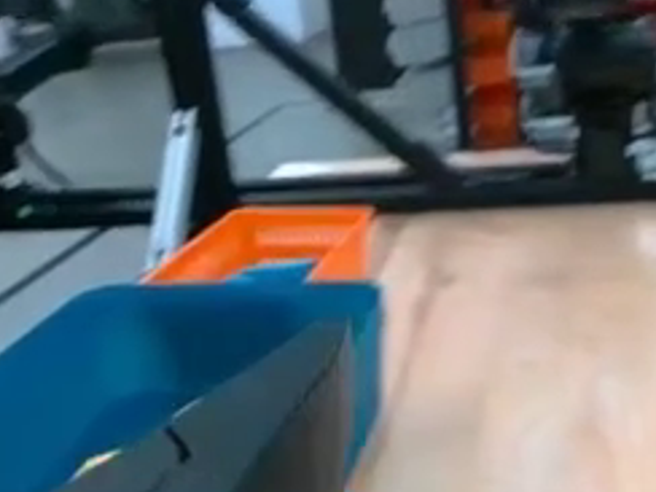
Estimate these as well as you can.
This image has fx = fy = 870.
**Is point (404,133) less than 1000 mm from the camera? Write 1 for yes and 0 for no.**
1

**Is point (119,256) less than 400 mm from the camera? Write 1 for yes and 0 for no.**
0

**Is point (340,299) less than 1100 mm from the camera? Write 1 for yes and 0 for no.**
1

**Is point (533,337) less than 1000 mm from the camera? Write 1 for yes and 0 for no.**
1

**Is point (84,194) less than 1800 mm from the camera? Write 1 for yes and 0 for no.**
1

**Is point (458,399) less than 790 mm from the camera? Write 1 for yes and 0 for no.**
1

